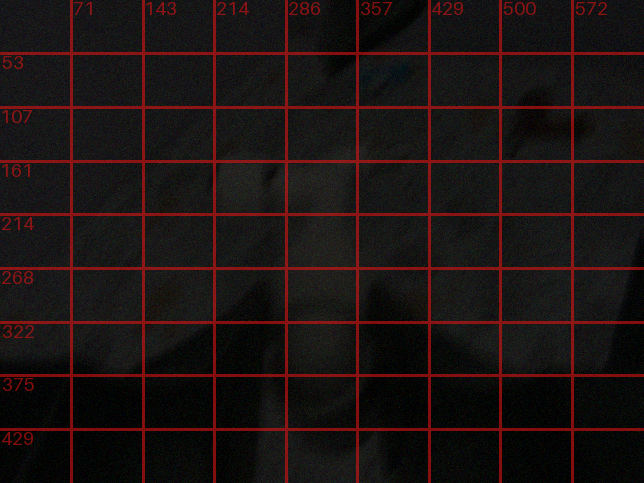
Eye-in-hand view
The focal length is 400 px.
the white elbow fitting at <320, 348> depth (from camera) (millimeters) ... 115
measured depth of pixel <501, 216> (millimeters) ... 477
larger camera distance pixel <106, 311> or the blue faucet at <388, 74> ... blue faucet at <388, 74>
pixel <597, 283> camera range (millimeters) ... 405
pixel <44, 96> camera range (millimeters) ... 530
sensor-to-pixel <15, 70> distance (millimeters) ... 497
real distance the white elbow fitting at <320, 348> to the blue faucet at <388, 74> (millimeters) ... 664
